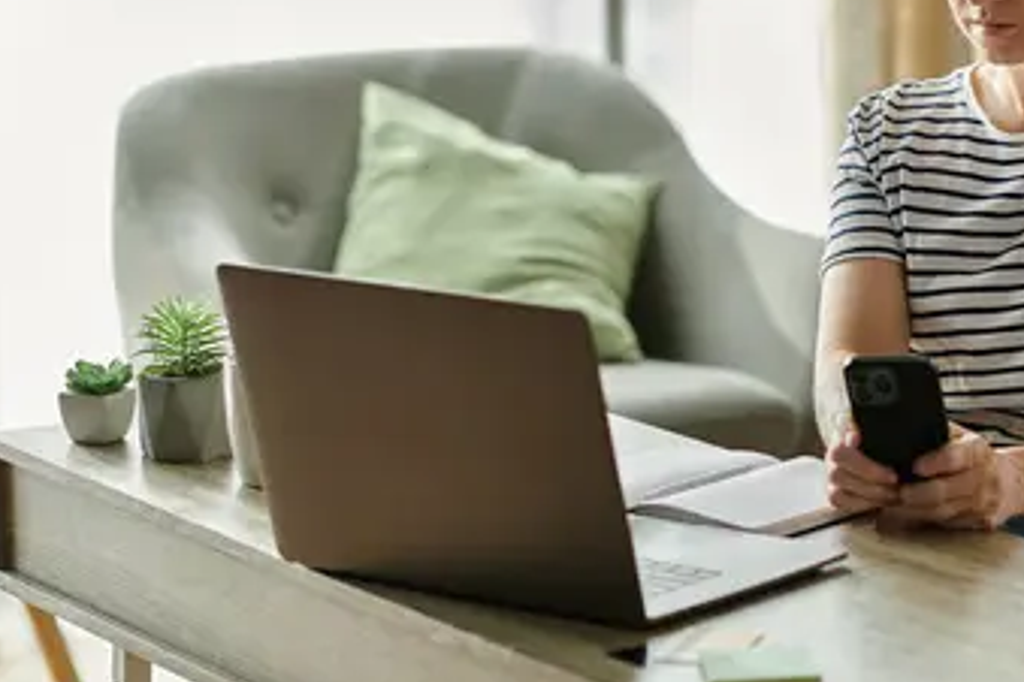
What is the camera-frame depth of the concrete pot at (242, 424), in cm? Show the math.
Edge pixels: (235, 359), (250, 488)
Actual size across the line of sight ≈ 10.0 cm
Size in pixels = sqrt((250 - 235)^2 + (488 - 359)^2) = 130 px
Focal length ≈ 3070 px
Distance = focal length * actual size / size in pixels = 3070 * 10.0 / 130 = 236.2 cm
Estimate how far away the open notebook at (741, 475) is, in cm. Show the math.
Edge pixels: (618, 469), (843, 516)
Actual size across the line of sight ≈ 17.1 cm
Size in pixels = sqrt((843 - 618)^2 + (516 - 469)^2) = 230 px
Distance = focal length * actual size / size in pixels = 3070 * 17.1 / 230 = 228.2 cm
